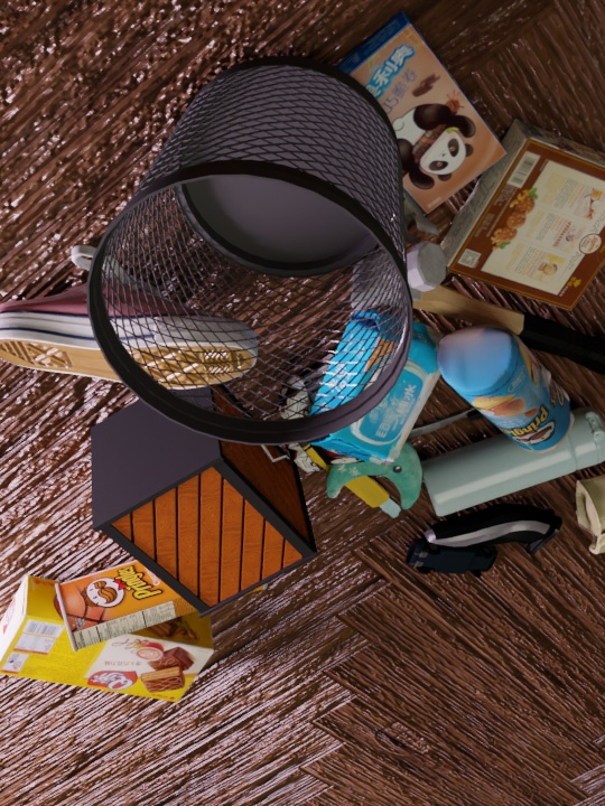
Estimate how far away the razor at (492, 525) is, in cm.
120.6
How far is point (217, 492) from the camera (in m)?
0.95
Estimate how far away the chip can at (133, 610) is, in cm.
111.7
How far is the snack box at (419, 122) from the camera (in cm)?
85.7
